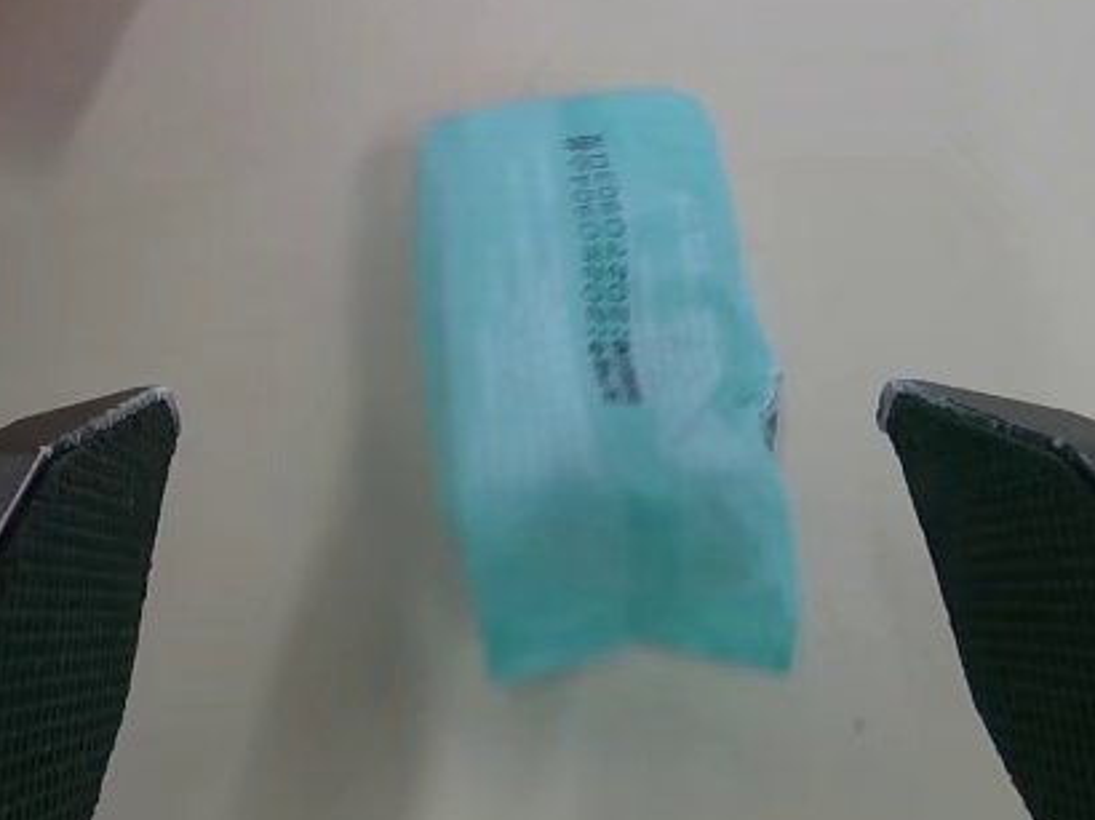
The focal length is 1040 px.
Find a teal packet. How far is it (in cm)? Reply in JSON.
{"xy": [596, 359], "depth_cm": 13.8}
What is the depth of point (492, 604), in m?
0.128
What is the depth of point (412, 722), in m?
0.129
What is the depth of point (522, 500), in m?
0.127
